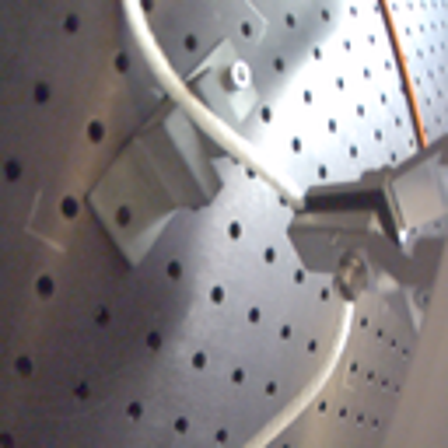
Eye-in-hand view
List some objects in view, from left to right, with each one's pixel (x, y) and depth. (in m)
gray metal bracket: [166, 166], 0.140 m
silver screw: [239, 75], 0.171 m

